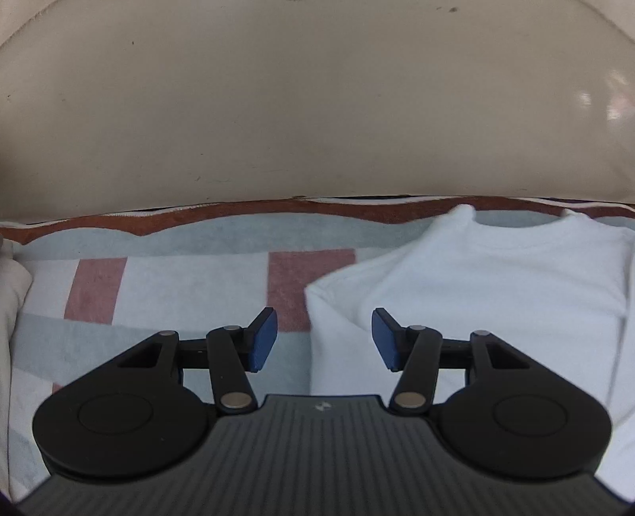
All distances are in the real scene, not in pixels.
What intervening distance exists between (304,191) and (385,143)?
0.09m

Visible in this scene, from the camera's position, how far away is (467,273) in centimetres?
24.6

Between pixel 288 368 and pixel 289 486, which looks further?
pixel 288 368

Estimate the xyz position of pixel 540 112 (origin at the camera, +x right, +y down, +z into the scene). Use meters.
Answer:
(0.200, -0.136, 0.189)

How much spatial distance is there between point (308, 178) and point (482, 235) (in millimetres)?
178

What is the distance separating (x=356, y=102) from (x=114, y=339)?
0.930 feet

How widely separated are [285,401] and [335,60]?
0.21 m

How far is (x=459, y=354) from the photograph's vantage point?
9.4 cm

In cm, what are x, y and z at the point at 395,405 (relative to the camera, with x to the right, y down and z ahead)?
(1.7, 3.4, 6.2)

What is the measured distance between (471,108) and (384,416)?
243 mm

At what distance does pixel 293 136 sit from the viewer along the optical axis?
0.760 feet

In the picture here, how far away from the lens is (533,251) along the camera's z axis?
0.844 ft

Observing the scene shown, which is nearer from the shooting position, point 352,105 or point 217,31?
point 217,31

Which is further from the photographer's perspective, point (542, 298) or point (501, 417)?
point (542, 298)

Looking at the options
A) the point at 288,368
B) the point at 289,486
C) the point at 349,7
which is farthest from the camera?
the point at 288,368

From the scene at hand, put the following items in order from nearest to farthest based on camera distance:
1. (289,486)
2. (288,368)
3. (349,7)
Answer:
(289,486)
(349,7)
(288,368)

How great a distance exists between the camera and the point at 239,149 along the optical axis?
241 millimetres

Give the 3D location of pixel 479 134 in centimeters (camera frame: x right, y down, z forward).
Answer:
(14.2, -11.4, 22.2)

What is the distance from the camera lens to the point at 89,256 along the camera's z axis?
249mm

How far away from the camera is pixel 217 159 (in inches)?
9.82

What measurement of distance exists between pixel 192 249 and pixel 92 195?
0.18 meters

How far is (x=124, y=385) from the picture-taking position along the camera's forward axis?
60mm

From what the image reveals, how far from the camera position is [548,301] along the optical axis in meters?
0.23
